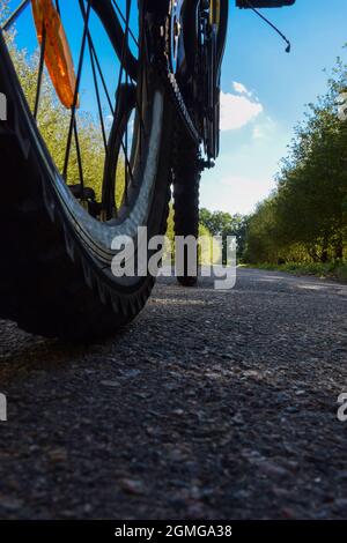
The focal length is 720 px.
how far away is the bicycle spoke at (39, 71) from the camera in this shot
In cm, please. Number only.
70.7

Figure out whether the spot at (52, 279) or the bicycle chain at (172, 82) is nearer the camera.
spot at (52, 279)

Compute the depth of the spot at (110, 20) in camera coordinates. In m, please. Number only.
0.894

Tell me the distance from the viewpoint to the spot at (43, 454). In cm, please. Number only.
57.7

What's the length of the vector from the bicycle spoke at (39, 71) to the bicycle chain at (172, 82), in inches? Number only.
8.7

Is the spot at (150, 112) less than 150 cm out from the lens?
Yes

